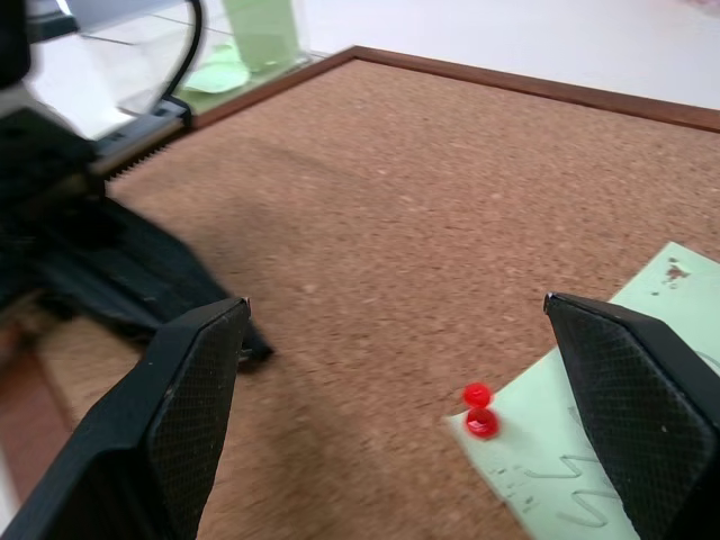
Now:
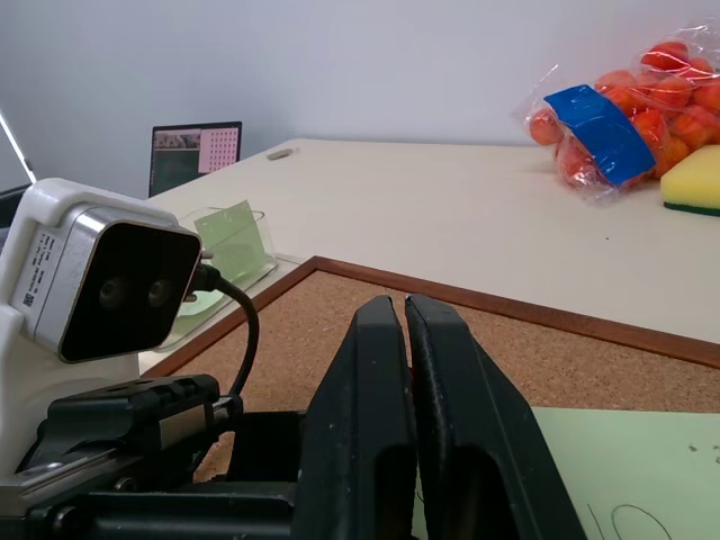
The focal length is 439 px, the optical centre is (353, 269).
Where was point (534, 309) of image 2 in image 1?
[621, 99]
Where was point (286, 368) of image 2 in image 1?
[308, 138]
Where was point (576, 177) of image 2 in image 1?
out of view
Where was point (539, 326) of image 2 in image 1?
[624, 116]
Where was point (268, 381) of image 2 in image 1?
[286, 148]
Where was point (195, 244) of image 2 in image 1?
moved
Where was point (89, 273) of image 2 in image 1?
moved
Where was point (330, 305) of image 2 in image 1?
[367, 88]
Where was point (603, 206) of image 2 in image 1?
out of view
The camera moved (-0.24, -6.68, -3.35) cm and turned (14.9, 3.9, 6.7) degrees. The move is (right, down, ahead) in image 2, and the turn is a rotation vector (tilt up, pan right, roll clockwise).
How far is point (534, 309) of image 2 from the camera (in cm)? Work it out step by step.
In image 1: (621, 99)
Lens distortion: small
With the camera's turn undone = (621, 99) rotated by (-14.9, -3.9, -6.7) degrees = (552, 199)
Disparity in y = 199 - 309 = -110 px
Pixels from centre = 199 - 269 = -70 px
Depth = (focal length * move down - pixels from centre * move ahead) / disparity = (439 * (-6.68) - (-70) * (-3.35)) / (-110) = (-2932.52 - 234.5) / (-110) = -3167.02 / (-110) = 28.8 cm
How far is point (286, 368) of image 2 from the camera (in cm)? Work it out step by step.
In image 1: (308, 138)
Lens distortion: small
With the camera's turn undone = (308, 138) rotated by (-14.9, -3.9, -6.7) degrees = (272, 263)
Disparity in y = 263 - 368 = -105 px
Pixels from centre = 263 - 269 = -6 px
Depth = (focal length * move down - pixels from centre * move ahead) / disparity = (439 * (-6.68) - (-6) * (-3.35)) / (-105) = (-2932.52 - 20.1) / (-105) = -2952.62 / (-105) = 28.1 cm
